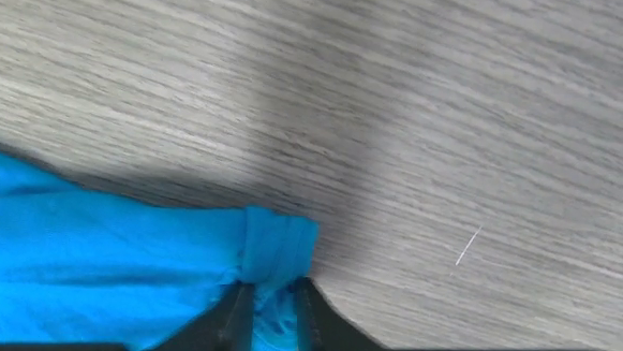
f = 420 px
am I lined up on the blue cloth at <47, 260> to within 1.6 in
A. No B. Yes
A

